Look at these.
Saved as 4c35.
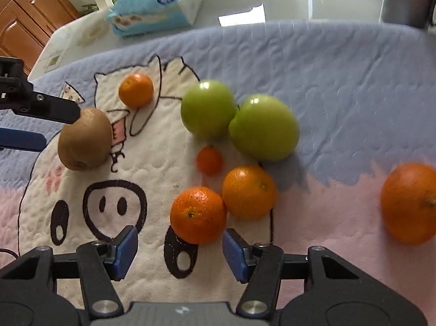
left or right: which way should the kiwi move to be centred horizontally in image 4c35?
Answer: Right
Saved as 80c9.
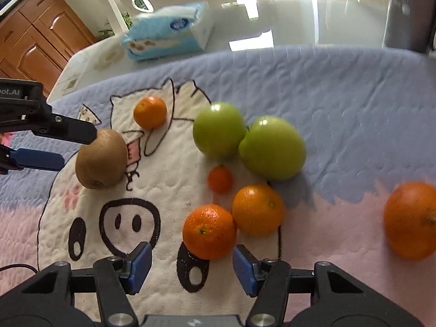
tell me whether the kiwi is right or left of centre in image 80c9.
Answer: Left
